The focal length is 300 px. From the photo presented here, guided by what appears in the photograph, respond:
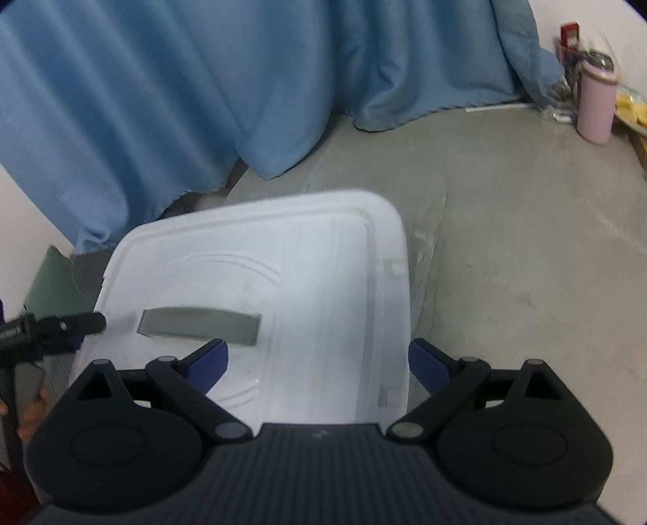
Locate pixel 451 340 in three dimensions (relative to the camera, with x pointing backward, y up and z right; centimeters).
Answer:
(-31.2, -7.3, 14.8)

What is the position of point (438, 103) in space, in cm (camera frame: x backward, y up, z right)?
(-58.0, 40.5, 27.7)

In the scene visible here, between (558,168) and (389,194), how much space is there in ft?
1.05

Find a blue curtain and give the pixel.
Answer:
(201, 101)

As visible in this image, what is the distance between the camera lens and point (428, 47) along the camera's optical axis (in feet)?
1.56

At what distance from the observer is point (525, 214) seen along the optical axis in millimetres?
362

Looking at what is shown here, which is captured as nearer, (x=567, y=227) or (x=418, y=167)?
(x=567, y=227)

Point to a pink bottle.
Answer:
(595, 101)

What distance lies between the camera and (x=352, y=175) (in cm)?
55.3

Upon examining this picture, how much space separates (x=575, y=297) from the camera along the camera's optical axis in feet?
0.89

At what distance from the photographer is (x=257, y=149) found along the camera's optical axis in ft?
1.92

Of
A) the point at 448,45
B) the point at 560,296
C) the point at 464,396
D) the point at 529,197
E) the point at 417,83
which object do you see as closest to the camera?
the point at 464,396

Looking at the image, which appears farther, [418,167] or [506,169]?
[418,167]

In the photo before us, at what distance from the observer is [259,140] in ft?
1.88

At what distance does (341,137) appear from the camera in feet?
2.13

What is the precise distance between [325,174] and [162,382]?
566 mm

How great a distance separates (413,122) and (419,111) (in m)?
0.04

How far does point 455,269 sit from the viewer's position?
1.189 feet

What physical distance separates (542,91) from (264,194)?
613 mm
